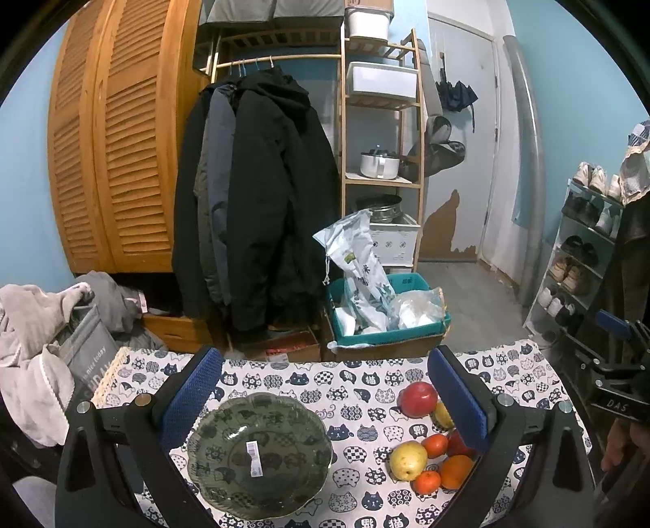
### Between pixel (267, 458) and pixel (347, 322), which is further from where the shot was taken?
pixel (347, 322)

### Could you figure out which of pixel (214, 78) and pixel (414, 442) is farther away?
pixel (214, 78)

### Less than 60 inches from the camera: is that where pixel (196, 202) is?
yes

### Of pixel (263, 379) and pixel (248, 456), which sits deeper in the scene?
pixel (263, 379)

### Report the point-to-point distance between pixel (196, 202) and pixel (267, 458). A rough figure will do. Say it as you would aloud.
twenty-five inches

